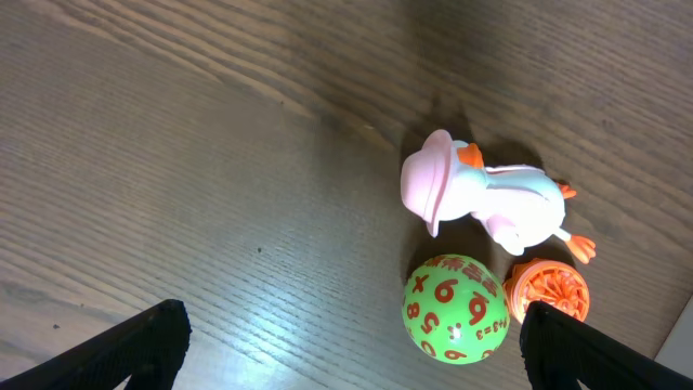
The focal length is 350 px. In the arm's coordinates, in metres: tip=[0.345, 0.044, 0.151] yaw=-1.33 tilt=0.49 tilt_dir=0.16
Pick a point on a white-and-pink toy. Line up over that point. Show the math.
White-and-pink toy: at (511, 196)
Going straight down, the gripper lands at: (337, 248)
Offset right in the image ~ 0.107 m
Offset up in the image ~ 0.038 m
Image right, in the arm's axes = (cos(yaw), sin(yaw)) = (cos(-1.33), sin(-1.33)) = (0.238, -0.971)
Image up, in the arm's axes = (-sin(yaw), cos(yaw)) = (0.971, 0.238)
Move = offset right * image right + offset up * image up = 0.107 * (0.238, -0.971) + 0.038 * (0.971, 0.238) = (0.062, -0.095) m
Target = tip + move = (0.345, 0.044) + (0.062, -0.095) = (0.407, -0.051) m
Distance to move = sqrt(0.062**2 + (-0.095)**2) = 0.113 m
Lined up before the move (within 0.02 m)? 0.113 >= 0.02, so no
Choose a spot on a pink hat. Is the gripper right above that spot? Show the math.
Pink hat: at (427, 177)
Going straight down, the gripper lands at: (337, 248)
Offset right in the image ~ 0.054 m
Offset up in the image ~ 0.049 m
Image right, in the arm's axes = (cos(yaw), sin(yaw)) = (cos(-1.33), sin(-1.33)) = (0.238, -0.971)
Image up, in the arm's axes = (-sin(yaw), cos(yaw)) = (0.971, 0.238)
Move = offset right * image right + offset up * image up = 0.054 * (0.238, -0.971) + 0.049 * (0.971, 0.238) = (0.060, -0.041) m
Target = tip + move = (0.345, 0.044) + (0.060, -0.041) = (0.405, 0.003) m
Distance to move = sqrt(0.060**2 + (-0.041)**2) = 0.073 m
Lined up (within 0.02 m)? 0.073 >= 0.02, so no
